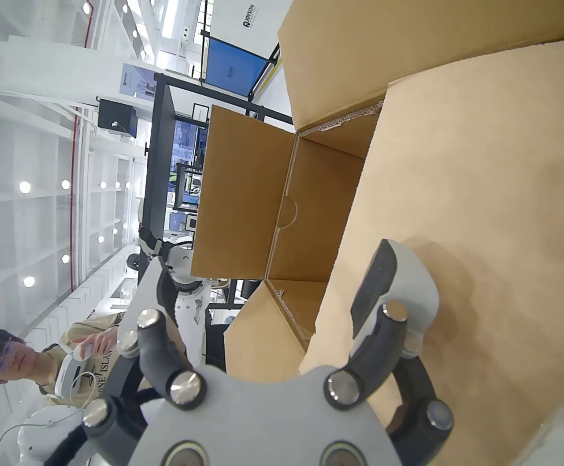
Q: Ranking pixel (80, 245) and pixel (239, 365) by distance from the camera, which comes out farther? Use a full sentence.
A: Of the pair pixel (80, 245) and pixel (239, 365), the one farther out is pixel (80, 245).
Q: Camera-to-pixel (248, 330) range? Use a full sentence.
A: Measured from the camera, pixel (248, 330) is 30.3 centimetres away.
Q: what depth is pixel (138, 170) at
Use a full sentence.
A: The z-distance from the camera to pixel (138, 170) is 483.0 centimetres.
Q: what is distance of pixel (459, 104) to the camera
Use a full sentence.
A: The photo places pixel (459, 104) at a depth of 9.9 centimetres.
